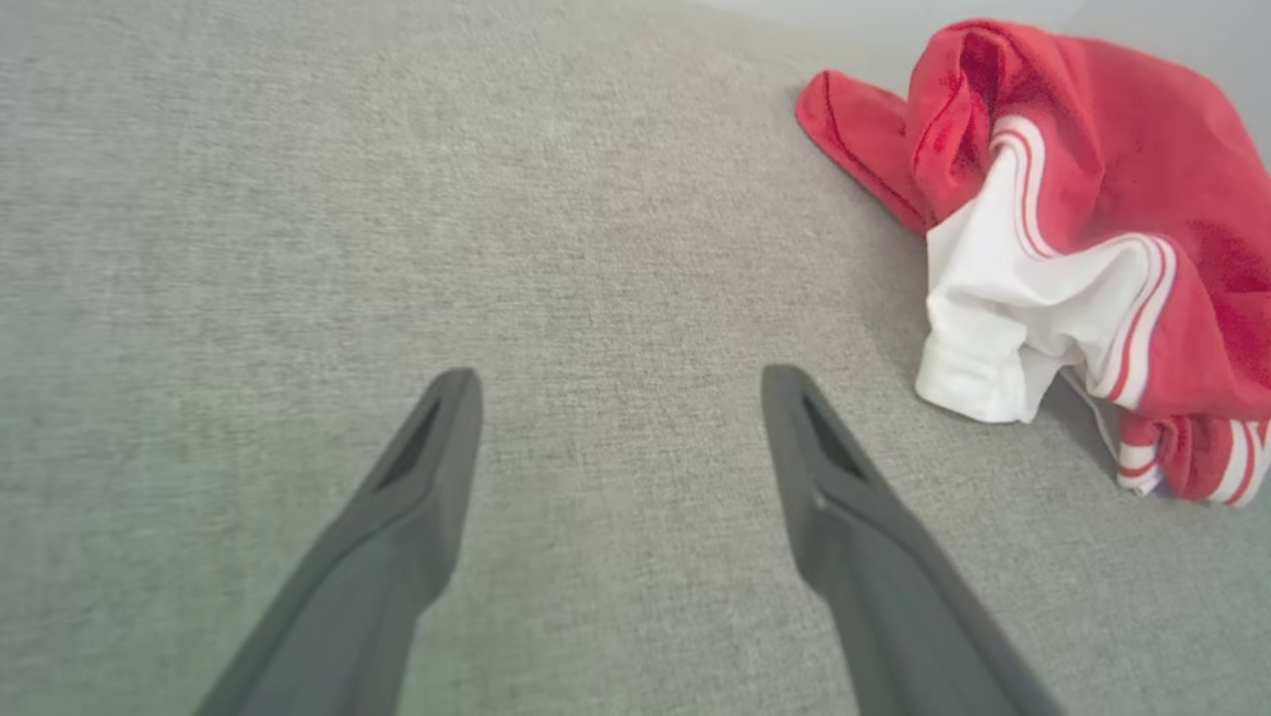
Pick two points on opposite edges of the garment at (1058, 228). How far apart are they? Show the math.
Real size ~ 18.9 cm
Edge pixels: (922, 57), (1260, 481)
Size in the image = sqrt((1260 - 922)**2 + (481 - 57)**2) = 542 px
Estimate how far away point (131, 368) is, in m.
0.152
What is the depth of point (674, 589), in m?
0.167
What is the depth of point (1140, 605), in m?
0.217
